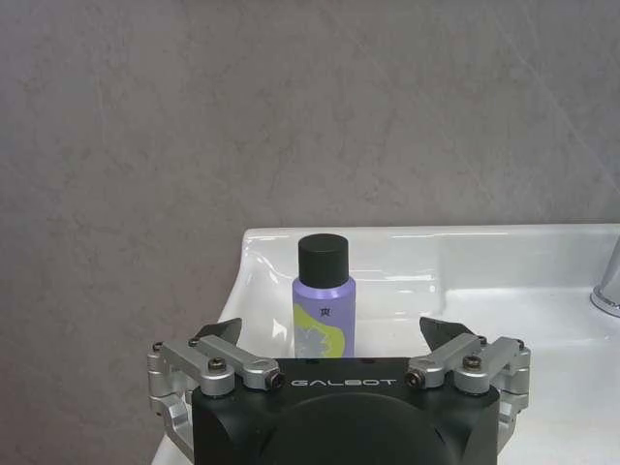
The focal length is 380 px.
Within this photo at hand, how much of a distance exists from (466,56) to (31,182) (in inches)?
19.45

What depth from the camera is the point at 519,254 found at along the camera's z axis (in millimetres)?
422

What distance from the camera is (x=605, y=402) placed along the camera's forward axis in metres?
0.35

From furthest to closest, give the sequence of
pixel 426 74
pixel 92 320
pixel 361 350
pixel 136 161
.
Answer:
pixel 92 320
pixel 136 161
pixel 426 74
pixel 361 350

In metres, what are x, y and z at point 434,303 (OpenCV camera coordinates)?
(0.128, 0.069, 0.398)

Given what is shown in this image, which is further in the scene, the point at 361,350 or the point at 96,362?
the point at 96,362

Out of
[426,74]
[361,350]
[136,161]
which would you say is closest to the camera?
[361,350]

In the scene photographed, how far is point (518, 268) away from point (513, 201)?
75 millimetres

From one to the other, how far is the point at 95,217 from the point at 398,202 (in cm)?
35.6

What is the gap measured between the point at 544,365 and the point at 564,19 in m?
0.33

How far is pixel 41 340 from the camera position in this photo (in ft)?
1.70

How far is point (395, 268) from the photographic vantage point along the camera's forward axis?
415 millimetres

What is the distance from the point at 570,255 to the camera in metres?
0.42

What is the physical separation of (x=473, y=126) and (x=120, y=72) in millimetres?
371

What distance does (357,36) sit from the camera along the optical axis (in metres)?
0.37

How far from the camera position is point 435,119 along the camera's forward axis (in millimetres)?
398

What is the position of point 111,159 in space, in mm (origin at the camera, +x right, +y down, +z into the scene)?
(-223, -88, 423)

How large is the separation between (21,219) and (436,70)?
500 millimetres

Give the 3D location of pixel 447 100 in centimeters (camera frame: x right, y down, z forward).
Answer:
(14.0, -14.2, 39.1)

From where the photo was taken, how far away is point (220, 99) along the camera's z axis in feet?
1.30

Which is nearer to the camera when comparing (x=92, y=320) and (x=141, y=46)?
(x=141, y=46)

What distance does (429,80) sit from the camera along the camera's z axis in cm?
38.4

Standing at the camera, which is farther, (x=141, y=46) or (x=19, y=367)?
(x=19, y=367)
